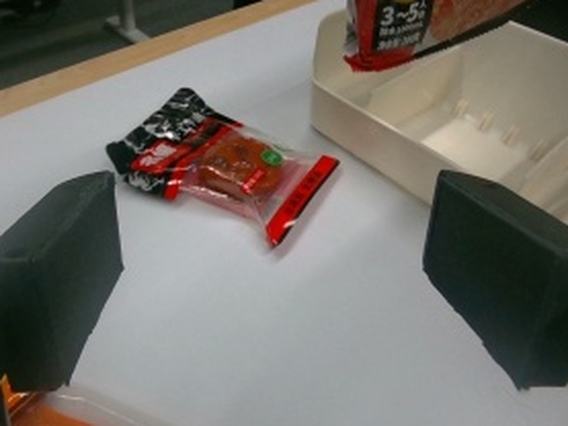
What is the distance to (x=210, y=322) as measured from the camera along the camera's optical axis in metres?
0.261

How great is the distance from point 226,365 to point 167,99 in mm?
269

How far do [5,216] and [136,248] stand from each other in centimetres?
10.0

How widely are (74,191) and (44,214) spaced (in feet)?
0.035

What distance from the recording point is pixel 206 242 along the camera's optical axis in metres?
0.303

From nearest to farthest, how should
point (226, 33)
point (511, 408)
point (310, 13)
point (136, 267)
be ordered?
point (511, 408), point (136, 267), point (226, 33), point (310, 13)

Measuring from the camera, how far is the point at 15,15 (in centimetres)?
187.1

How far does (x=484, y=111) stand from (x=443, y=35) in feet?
0.458

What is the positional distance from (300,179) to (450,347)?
14.9 cm

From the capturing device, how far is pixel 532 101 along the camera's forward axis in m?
0.382

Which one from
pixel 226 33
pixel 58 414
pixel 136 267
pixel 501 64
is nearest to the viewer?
pixel 58 414

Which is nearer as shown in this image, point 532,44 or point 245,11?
point 532,44

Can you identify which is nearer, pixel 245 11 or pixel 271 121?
pixel 271 121

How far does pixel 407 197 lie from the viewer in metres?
0.355

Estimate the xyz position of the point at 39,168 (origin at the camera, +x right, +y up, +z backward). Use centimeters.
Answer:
(-19.2, 3.5, -33.3)

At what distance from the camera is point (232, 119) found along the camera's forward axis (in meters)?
0.392

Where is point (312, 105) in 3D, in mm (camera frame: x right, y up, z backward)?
(23, 91, -382)

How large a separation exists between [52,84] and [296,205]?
30.6 cm

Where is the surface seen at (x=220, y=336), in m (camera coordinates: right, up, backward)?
(-0.037, -0.072, -0.256)

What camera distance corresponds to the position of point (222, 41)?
503 millimetres

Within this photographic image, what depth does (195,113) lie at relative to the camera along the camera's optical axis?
15.23 inches

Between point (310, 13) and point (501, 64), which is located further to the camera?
point (310, 13)

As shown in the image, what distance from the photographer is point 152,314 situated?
26.0 centimetres
